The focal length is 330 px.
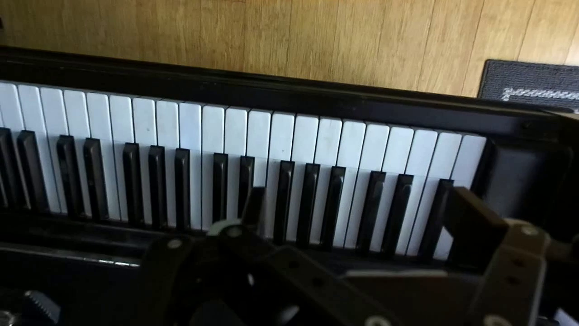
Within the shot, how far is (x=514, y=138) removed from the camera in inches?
12.88

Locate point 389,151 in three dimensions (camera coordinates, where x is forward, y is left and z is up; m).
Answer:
(0.328, -0.097, 0.013)

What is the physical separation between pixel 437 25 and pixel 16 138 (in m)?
0.98

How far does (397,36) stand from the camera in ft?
3.10

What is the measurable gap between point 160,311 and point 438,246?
0.34 meters

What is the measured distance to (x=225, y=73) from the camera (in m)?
0.38

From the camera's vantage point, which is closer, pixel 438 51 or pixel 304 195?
pixel 304 195

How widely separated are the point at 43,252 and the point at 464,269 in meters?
0.44

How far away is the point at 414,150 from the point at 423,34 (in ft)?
2.46

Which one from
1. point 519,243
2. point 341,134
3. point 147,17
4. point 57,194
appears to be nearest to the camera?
point 519,243

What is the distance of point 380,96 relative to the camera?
34.0 centimetres

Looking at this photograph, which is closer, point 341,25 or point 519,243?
point 519,243

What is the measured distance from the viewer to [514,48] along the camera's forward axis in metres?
0.94

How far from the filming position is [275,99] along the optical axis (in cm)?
33.5

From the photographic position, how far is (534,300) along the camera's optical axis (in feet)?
0.25

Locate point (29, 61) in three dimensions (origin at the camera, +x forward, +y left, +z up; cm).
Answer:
(34.0, 26.7, 10.5)

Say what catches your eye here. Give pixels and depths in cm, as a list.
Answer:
- end white key (470,155): 32.5 cm

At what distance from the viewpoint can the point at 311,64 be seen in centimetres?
98.2
